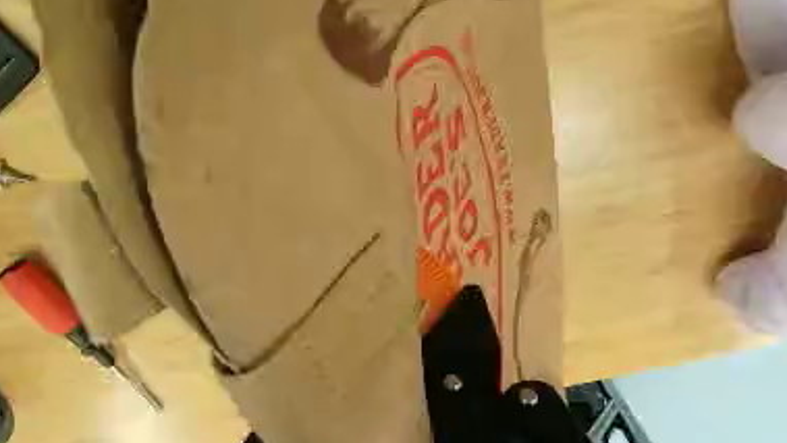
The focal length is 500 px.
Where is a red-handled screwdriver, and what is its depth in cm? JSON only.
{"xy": [25, 279], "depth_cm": 36.6}
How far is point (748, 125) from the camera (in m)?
0.323
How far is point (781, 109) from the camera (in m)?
0.295
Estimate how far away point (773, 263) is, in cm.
36.9
